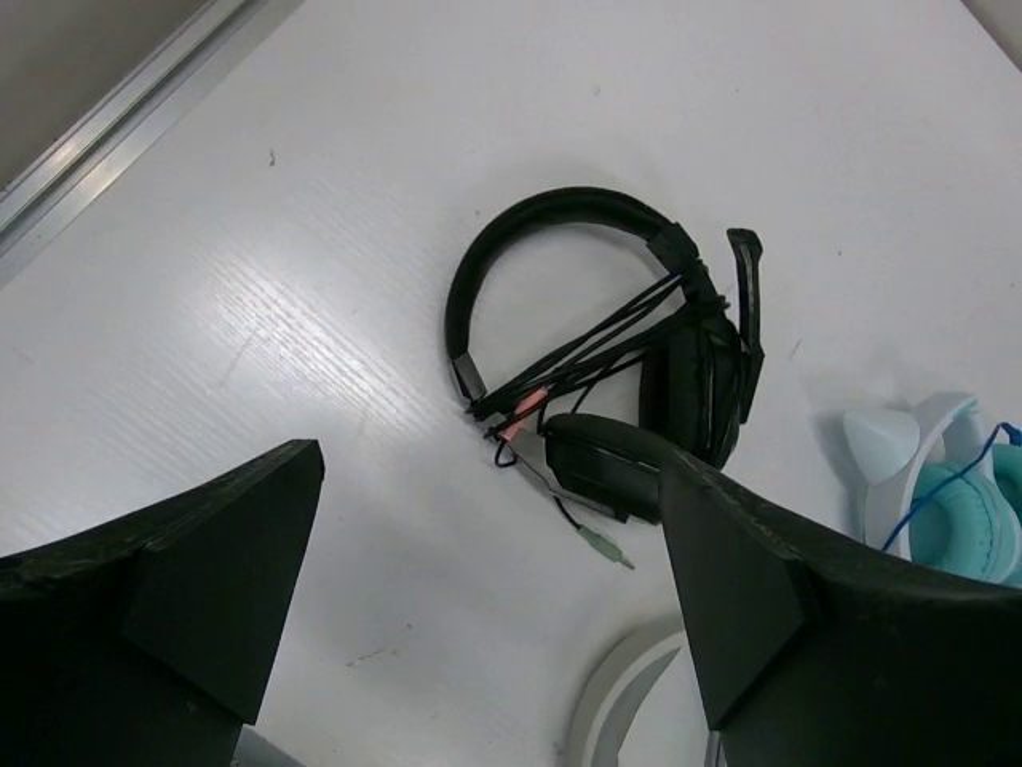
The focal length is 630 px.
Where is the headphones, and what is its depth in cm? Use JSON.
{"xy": [700, 363], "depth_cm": 33.0}
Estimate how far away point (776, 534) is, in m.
0.091
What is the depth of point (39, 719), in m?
0.066
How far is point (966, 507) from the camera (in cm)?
36.6
